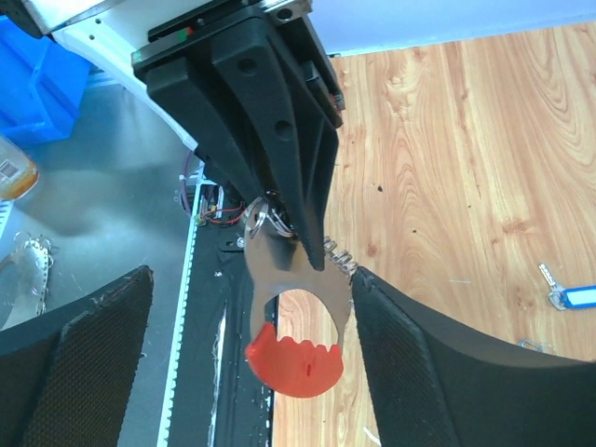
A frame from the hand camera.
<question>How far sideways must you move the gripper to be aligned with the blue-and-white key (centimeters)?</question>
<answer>34.6 right</answer>
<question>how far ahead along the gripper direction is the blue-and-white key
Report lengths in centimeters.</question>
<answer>12.9</answer>
